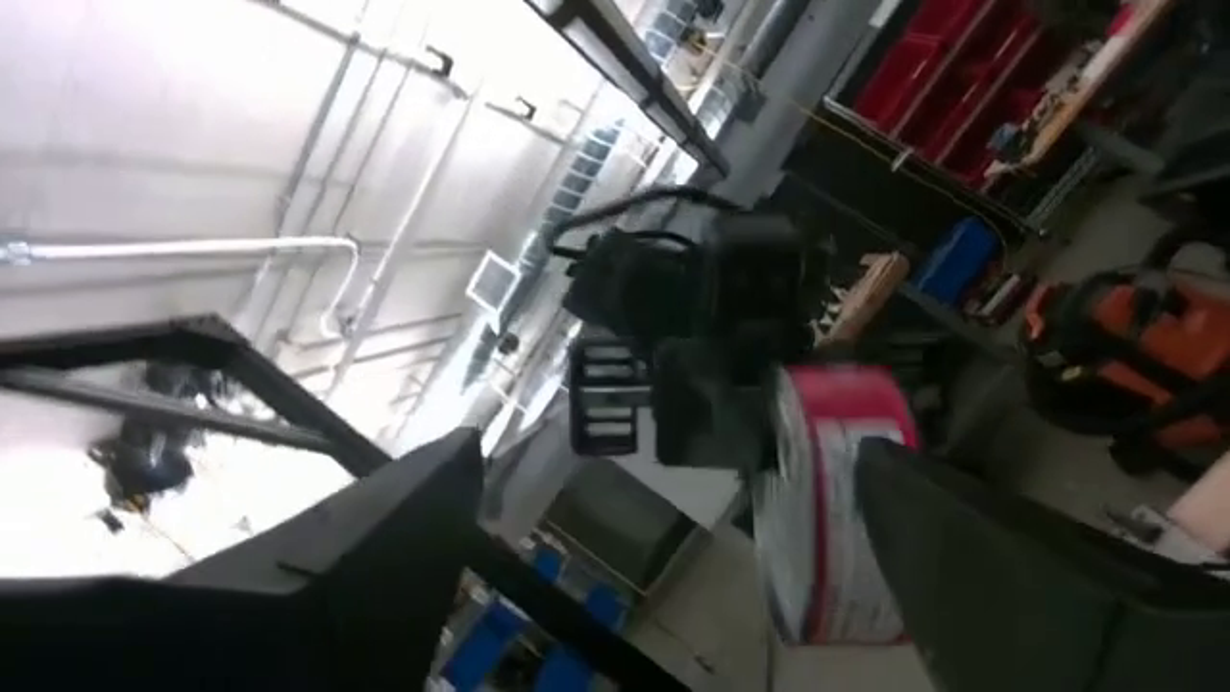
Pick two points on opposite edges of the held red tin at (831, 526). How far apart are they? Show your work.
Physical span: about 8.1 cm
Edge pixels: (823, 645), (842, 366)
Span in pixels = sqrt((842 - 823)^2 + (645 - 366)^2) = 280 px
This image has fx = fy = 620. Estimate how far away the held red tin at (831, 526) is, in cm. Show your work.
Distance from the camera = focal length * physical span / span in pixels = 620 * 8.1 / 280 = 17.9 cm
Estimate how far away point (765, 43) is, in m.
4.357
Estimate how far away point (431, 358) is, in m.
4.532
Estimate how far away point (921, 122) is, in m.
3.883
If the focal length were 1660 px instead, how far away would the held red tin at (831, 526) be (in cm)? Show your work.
Distance from the camera = focal length * physical span / span in pixels = 1660 * 8.1 / 280 = 48.0 cm
